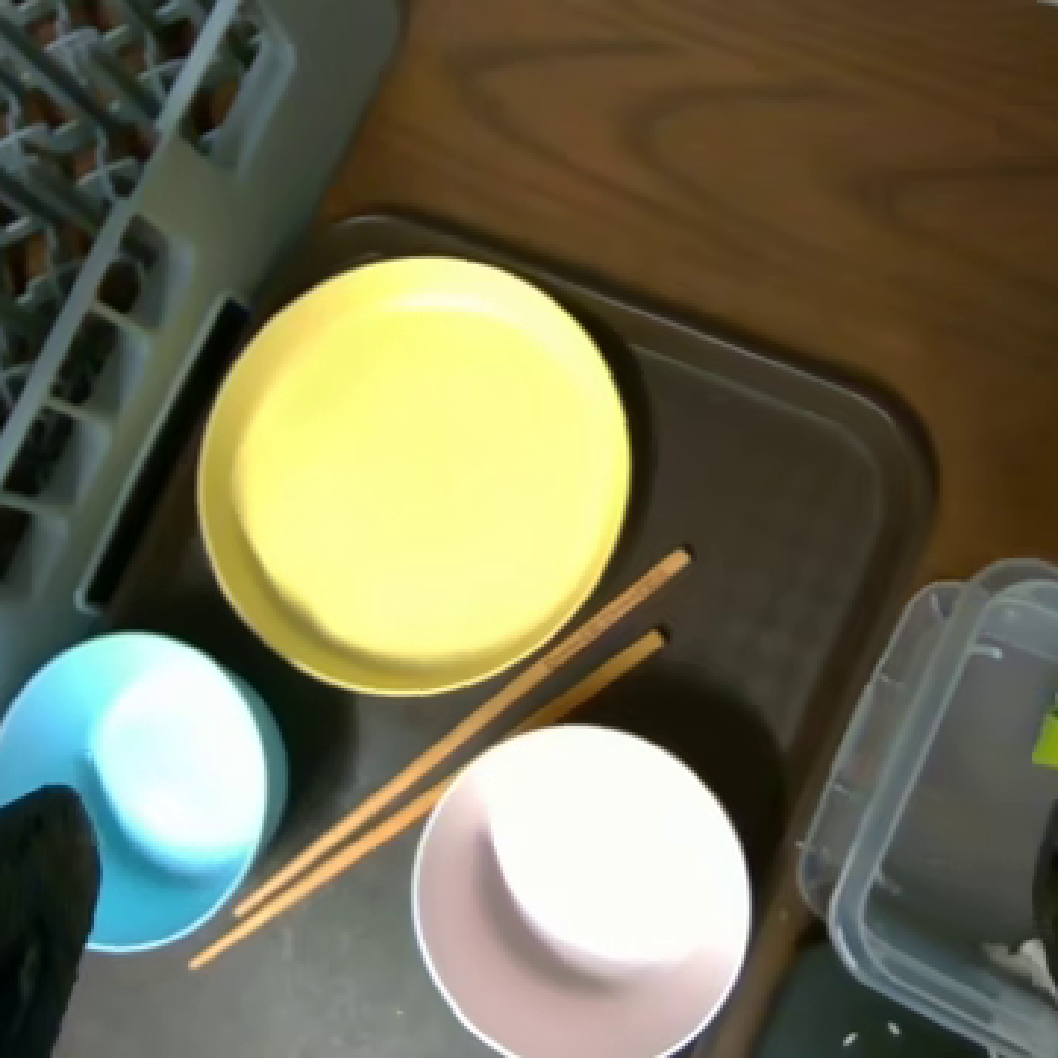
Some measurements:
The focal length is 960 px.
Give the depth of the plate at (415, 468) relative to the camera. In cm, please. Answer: The plate at (415, 468) sits about 41.8 centimeters away.
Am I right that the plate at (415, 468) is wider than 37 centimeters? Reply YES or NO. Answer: NO
